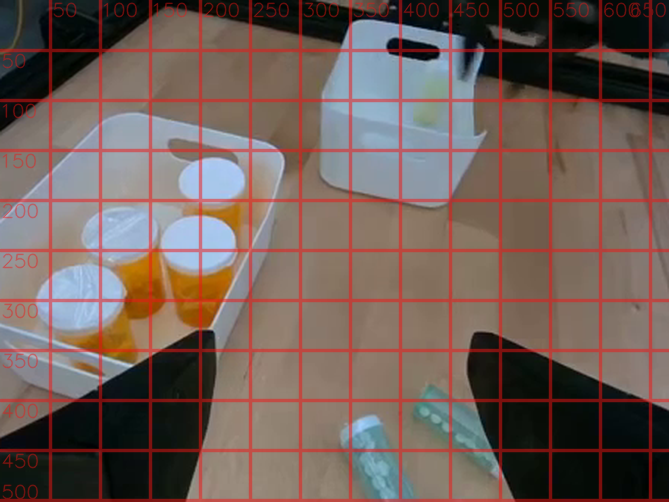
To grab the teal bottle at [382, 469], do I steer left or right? right
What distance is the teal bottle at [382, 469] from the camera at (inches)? 11
